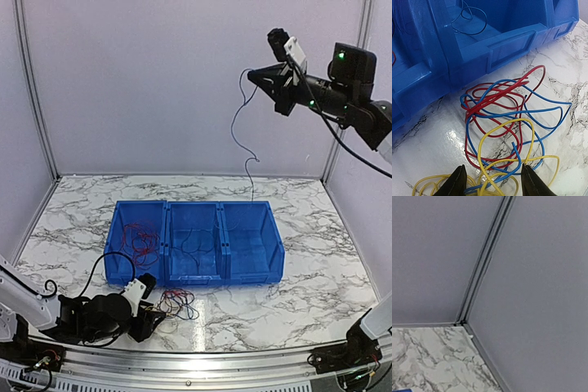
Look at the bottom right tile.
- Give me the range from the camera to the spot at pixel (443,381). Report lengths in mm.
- I'd say 750 mm.
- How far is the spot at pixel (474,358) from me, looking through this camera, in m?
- The camera is 0.879 m from the spot at pixel (474,358).
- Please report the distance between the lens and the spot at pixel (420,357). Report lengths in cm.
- Depth: 80.1 cm.
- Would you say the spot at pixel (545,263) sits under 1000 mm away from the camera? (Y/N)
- Y
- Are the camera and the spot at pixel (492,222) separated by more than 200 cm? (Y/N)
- N
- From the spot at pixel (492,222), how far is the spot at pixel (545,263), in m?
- Roughly 0.276 m in a straight line.
